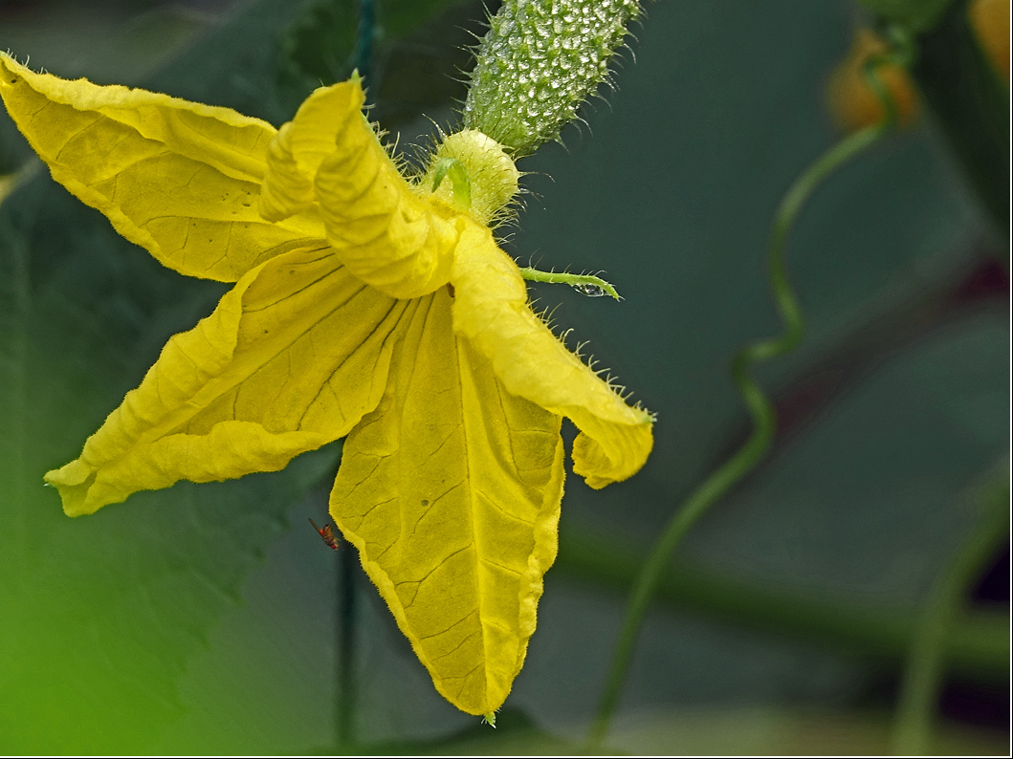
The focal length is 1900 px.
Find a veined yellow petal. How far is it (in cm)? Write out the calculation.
Location: (454, 509)
Edges: (432, 294), (477, 710)
Apparent span = √((477 − 432)² + (710 − 294)²) = 418 px
Physical span ≈ 2.5 cm
Depth = focal length × physical span / apparent span = 1900 × 2.5 / 418 = 11.4 cm
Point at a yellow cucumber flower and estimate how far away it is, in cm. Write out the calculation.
Location: (342, 350)
Edges: (3, 55), (542, 584)
Apparent span = √((542 − 3)² + (584 − 55)²) = 755 px
Physical span ≈ 4.5 cm
Depth = focal length × physical span / apparent span = 1900 × 4.5 / 755 = 11.3 cm
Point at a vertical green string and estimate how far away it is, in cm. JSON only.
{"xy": [361, 59], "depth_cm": 13.1}
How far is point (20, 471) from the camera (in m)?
0.142
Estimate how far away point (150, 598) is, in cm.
13.9
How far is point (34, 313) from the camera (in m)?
0.144
